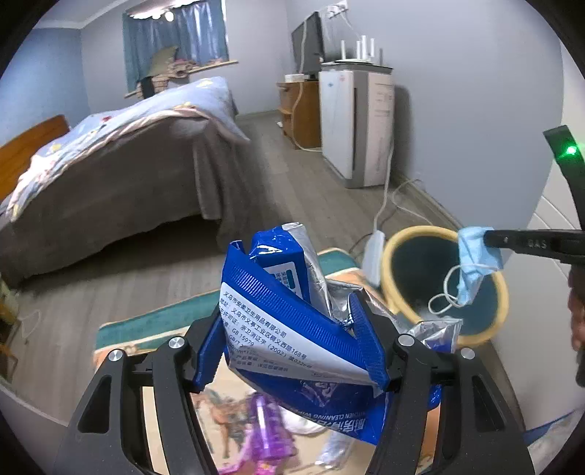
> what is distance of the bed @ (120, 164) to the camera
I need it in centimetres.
Around 54.9 centimetres
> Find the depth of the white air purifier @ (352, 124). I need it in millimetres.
Around 843 millimetres
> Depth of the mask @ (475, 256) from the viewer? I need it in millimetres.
Around 183 millimetres
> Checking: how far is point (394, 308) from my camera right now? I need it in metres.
Around 0.277 metres
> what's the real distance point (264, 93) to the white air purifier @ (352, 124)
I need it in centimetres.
Around 239.1 centimetres
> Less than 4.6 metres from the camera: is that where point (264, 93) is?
Yes
